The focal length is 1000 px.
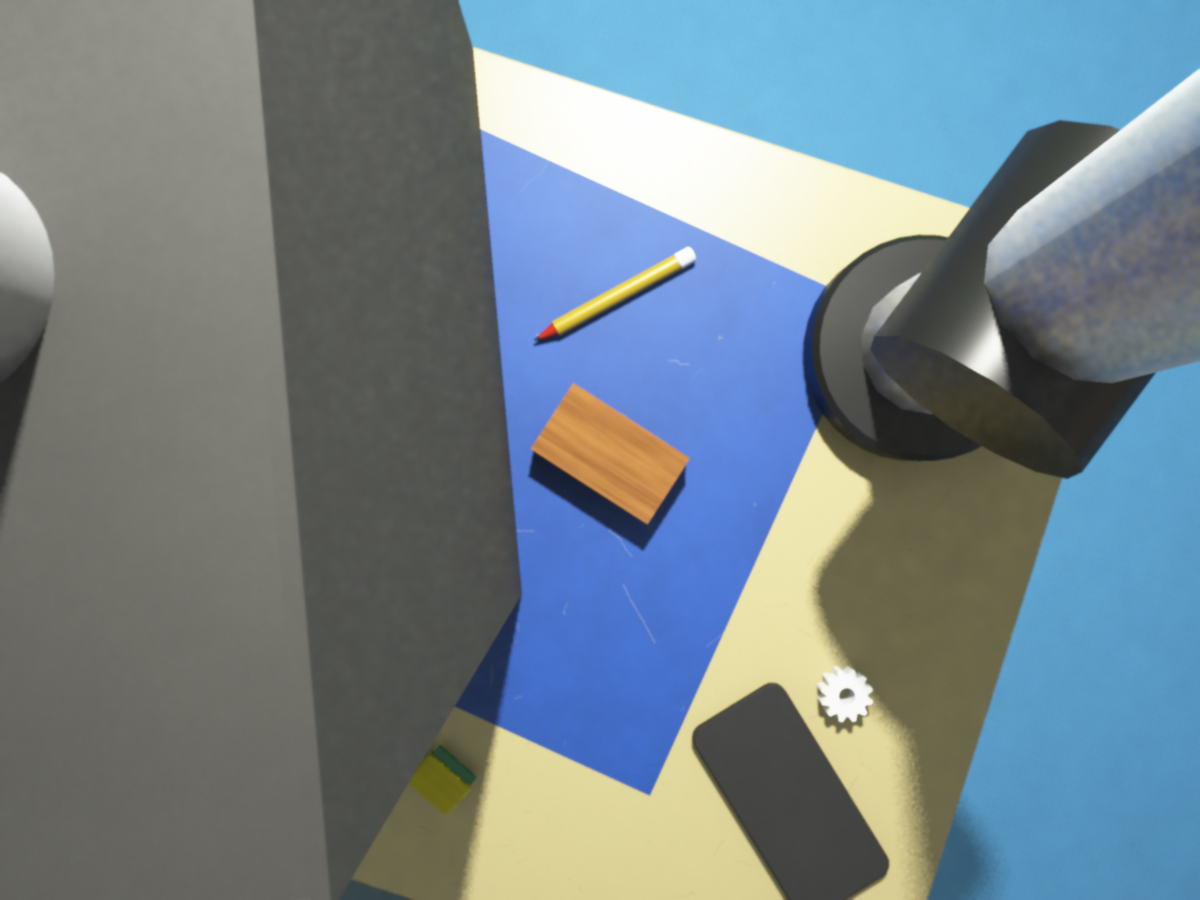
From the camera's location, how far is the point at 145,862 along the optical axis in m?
0.188

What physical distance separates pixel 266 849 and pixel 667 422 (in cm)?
48.2

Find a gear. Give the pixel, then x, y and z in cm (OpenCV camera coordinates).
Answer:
(851, 701), at (16.0, 16.0, 63.6)

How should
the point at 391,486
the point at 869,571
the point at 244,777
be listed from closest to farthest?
the point at 244,777 < the point at 391,486 < the point at 869,571

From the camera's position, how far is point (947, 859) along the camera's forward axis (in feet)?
4.466

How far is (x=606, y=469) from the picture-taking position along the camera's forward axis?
2.037ft

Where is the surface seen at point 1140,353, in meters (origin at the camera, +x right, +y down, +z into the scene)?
(0.182, -0.033, 0.338)

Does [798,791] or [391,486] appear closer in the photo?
[391,486]

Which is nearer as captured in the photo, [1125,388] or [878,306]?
[1125,388]

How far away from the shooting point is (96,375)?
18.9 cm

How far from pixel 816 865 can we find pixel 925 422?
0.948 ft

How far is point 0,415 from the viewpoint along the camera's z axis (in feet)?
0.621

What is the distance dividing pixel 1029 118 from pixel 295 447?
1.423m

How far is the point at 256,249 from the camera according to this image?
0.623 ft

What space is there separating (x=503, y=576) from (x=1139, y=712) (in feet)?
3.846

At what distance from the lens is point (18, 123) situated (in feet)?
0.624

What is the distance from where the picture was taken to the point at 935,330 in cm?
41.6

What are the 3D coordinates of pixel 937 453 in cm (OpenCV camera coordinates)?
(20.7, 0.2, 61.4)

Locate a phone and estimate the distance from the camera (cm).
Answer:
(789, 797), 63.8 cm
